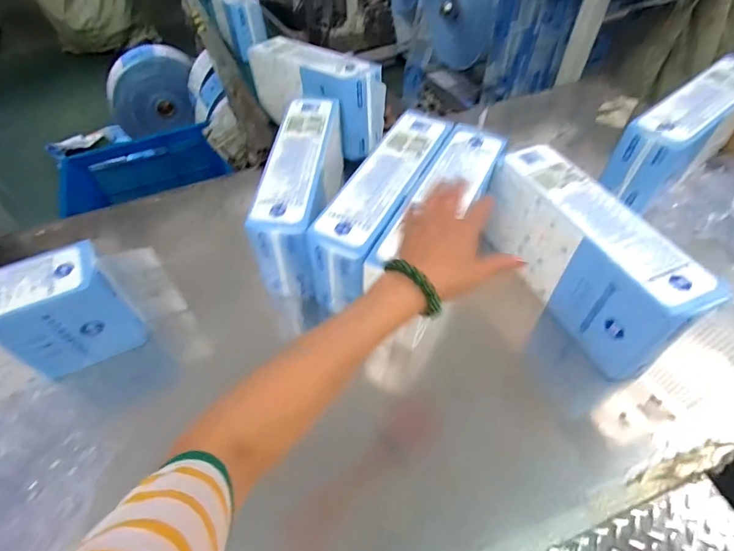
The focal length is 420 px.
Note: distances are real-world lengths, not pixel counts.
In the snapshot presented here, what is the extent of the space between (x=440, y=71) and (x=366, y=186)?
1.701 metres

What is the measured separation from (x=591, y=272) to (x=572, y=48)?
1072mm

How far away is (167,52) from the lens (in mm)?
1737

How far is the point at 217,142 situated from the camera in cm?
111.4

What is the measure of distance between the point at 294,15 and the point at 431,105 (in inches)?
45.78

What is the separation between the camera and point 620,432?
0.598 m

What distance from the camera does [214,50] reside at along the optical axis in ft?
4.539

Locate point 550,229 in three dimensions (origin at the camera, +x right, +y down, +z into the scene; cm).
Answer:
(24.9, -6.3, 59.1)

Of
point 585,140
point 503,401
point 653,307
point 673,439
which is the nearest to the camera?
point 653,307

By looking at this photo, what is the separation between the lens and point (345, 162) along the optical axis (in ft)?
2.764

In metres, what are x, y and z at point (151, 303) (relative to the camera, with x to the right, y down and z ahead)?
(-0.319, 0.041, 0.599)

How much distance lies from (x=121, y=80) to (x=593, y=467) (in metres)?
2.033

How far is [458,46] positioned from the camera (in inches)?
71.67

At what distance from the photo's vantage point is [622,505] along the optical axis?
1.634ft

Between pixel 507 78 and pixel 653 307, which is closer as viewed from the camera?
pixel 653 307

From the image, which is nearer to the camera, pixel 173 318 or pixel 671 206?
pixel 173 318

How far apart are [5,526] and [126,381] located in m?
0.197

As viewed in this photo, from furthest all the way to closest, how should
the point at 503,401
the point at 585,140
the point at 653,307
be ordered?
the point at 585,140 → the point at 503,401 → the point at 653,307

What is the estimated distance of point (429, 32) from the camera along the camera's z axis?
1.942 metres

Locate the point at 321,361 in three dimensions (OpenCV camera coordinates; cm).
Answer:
(-3.8, 6.8, 33.4)

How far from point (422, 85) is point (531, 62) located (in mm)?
615

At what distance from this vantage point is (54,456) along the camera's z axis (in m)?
0.505

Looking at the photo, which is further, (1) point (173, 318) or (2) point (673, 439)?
(1) point (173, 318)
